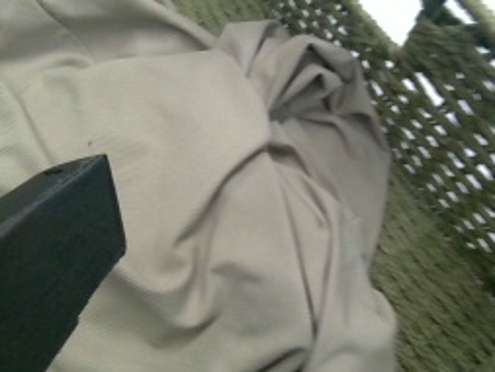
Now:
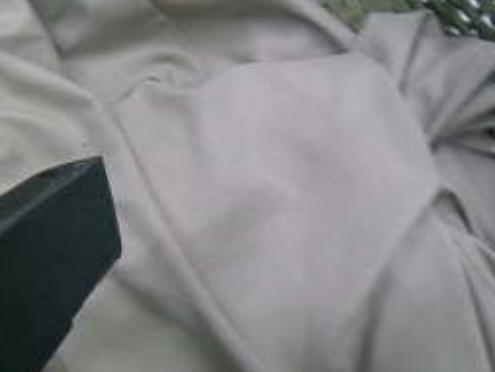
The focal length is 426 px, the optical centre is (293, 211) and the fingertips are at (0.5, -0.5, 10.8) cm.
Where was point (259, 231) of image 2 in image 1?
[127, 168]
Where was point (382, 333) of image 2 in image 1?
[217, 234]
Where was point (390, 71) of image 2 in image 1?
[238, 61]
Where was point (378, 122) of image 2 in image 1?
[223, 93]
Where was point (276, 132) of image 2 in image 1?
[145, 101]
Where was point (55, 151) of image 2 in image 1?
out of view
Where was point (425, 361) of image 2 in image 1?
[247, 248]
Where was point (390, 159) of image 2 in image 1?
[230, 116]
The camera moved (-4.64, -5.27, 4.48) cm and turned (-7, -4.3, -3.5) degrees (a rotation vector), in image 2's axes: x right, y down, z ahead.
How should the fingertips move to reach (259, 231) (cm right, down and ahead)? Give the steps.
Same point in image 1: (127, 168)
Lens distortion: small
Corrected for the turn = (127, 168) rotated by (7, 4.3, 3.5) degrees = (164, 107)
Parallax in y = 107 - 231 = -124 px
Pixels from centre = 107 - 211 = -104 px
Depth = (focal length * move down - pixels from centre * move ahead) / parallax = (426 * (-5.27) - (-104) * 4.48) / (-124) = (-2245.02 - (-465.92)) / (-124) = -1779.1 / (-124) = 14.3 cm
Right of the camera = (x - centre x) * depth / focal length = (259 - 293) * 14.3 / 426 = -1.1 cm
Down from the camera = (y - centre y) * depth / focal length = (231 - 211) * 14.3 / 426 = 0.7 cm
From the fingertips = (right, down, depth) - fingertips = (-1.1, 0.7, 14.3) - (0.5, -0.5, 10.8) = (-1.6, 1.2, 3.5) cm
Between the fingers? no
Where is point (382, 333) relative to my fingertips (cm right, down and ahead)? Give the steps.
Same point in image 1: (217, 234)
Lens distortion: small
Corrected for the turn = (217, 234) rotated by (7, 4.3, 3.5) degrees = (250, 178)
Parallax in y = 178 - 333 = -155 px
Pixels from centre = 178 - 211 = -33 px
Depth = (focal length * move down - pixels from centre * move ahead) / parallax = (426 * (-5.27) - (-33) * 4.48) / (-155) = (-2245.02 - (-147.84)) / (-155) = -2097.18 / (-155) = 13.5 cm
Right of the camera = (x - centre x) * depth / focal length = (382 - 293) * 13.5 / 426 = 2.8 cm
Down from the camera = (y - centre y) * depth / focal length = (333 - 211) * 13.5 / 426 = 3.9 cm
From the fingertips = (right, down, depth) - fingertips = (2.8, 3.9, 13.5) - (0.5, -0.5, 10.8) = (2.3, 4.4, 2.7) cm
Between the fingers? no
